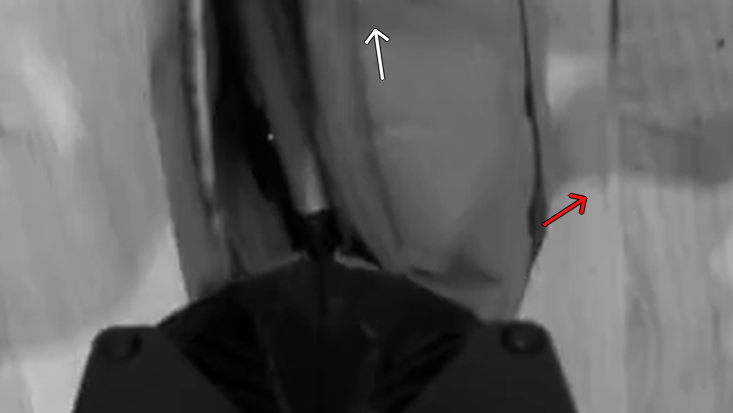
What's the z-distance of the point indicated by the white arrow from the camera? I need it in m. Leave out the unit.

0.178

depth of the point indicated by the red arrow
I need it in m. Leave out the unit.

0.251

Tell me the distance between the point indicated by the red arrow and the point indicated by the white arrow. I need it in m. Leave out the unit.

0.102

